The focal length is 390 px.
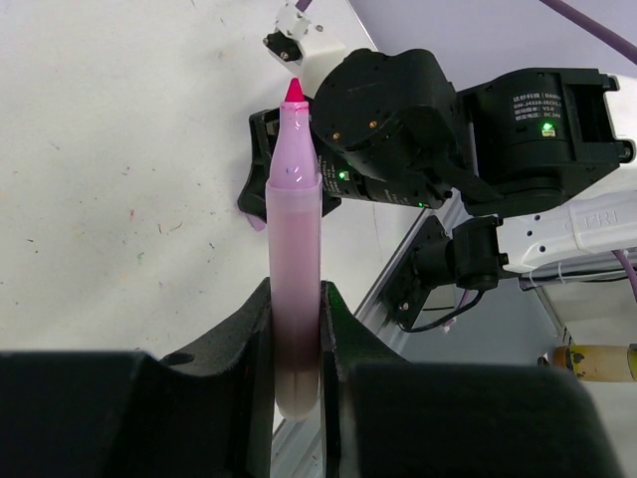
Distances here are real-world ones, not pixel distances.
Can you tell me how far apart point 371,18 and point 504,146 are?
1.854 feet

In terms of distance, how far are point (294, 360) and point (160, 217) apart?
321 mm

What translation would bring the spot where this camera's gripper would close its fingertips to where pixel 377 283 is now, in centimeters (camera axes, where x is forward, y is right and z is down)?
(38.2, 8.8, 3.9)

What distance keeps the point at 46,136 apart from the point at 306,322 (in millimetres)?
321

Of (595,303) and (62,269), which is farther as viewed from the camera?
(595,303)

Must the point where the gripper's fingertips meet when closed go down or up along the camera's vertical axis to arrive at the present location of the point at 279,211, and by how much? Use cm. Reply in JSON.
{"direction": "up", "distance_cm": 2.5}

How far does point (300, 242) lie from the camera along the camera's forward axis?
0.331ft

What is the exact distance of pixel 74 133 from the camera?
326 mm

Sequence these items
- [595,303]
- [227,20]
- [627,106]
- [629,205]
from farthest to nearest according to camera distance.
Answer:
[595,303]
[227,20]
[629,205]
[627,106]

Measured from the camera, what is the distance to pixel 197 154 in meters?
0.397

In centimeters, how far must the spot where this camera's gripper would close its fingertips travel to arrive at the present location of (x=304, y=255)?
4.9

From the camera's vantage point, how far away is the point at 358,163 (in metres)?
0.225

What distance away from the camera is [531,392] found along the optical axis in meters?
0.033

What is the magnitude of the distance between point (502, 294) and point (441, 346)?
0.787 feet

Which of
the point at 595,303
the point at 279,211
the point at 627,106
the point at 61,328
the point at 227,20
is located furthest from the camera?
the point at 595,303

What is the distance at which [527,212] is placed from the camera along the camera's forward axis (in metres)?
0.243

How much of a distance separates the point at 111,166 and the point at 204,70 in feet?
0.516

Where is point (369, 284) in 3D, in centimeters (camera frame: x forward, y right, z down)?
(52.1, 7.0, 5.7)

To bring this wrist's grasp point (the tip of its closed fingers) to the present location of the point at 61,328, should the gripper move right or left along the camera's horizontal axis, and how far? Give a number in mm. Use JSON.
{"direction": "left", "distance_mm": 188}

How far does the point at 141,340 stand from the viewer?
1.073 ft

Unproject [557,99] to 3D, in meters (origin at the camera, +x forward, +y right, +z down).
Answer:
(0.222, 0.139, -0.082)

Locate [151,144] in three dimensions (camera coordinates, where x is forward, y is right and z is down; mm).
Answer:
(368, -157, -92)

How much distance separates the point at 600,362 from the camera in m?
0.780

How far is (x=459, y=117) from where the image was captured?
9.09 inches

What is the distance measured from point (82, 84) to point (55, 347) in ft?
0.733

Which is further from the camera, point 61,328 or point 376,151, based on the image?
point 61,328

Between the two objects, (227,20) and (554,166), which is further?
(227,20)
